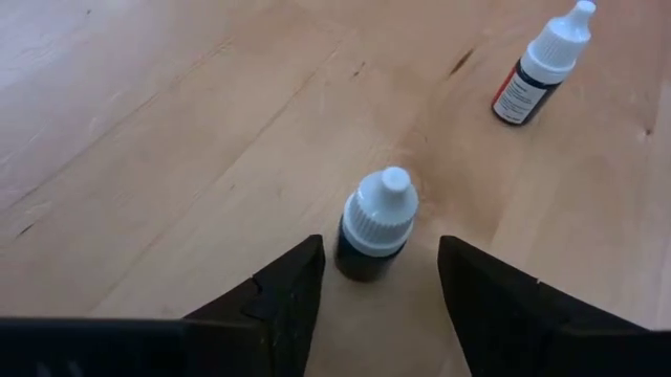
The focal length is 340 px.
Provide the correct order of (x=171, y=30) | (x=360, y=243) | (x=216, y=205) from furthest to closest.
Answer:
(x=171, y=30) > (x=216, y=205) > (x=360, y=243)

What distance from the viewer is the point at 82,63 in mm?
132

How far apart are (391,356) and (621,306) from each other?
0.251 ft

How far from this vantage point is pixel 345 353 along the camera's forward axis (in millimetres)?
91

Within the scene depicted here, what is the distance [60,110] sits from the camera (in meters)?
0.12

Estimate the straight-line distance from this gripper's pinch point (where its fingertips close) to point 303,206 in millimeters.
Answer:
26

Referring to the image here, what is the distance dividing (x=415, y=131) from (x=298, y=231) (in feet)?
0.20

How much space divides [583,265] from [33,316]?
16.4 centimetres

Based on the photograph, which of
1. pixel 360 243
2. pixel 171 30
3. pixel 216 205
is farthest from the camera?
pixel 171 30

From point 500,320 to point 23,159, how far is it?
0.15m

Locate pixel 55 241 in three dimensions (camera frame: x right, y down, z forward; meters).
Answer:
(-0.084, 0.015, 0.099)

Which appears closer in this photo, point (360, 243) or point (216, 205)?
point (360, 243)

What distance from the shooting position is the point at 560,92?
148 millimetres

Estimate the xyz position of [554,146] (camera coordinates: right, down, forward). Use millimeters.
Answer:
(85, -18, 133)

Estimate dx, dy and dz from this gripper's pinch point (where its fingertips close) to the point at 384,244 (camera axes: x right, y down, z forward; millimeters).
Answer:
(0, -7, -31)

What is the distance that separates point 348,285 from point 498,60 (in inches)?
4.94

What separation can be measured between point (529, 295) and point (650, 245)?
8.8 cm

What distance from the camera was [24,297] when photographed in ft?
0.30

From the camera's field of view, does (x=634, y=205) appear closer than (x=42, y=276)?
No

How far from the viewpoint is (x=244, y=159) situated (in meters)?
0.12

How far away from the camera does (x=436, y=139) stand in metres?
0.13

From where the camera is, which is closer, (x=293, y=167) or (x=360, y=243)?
(x=360, y=243)

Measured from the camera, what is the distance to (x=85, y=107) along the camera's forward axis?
4.82 inches

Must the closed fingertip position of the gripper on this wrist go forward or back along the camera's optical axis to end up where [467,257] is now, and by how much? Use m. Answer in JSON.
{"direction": "back", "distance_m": 0.023}

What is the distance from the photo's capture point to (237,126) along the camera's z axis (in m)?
0.12

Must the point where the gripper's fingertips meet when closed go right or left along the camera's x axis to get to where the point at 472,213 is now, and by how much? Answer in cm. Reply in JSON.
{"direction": "right", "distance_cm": 3.6}

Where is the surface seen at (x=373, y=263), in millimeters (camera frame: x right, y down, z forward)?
(9, 18, 87)
